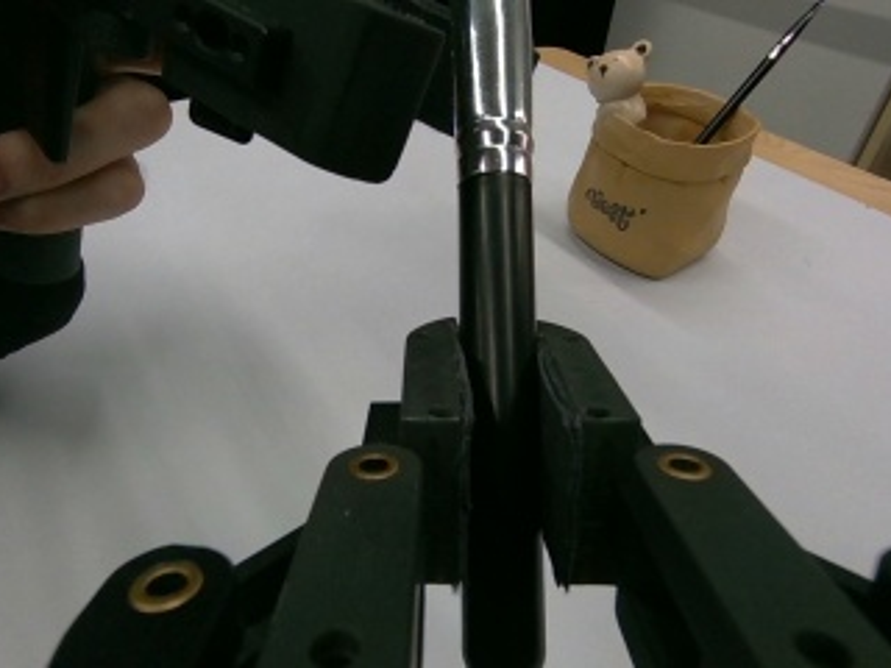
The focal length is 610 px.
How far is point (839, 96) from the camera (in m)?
1.251
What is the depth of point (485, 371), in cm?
8.2
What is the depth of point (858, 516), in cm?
22.0
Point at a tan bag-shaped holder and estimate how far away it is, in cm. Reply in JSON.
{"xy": [655, 182], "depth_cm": 29.1}
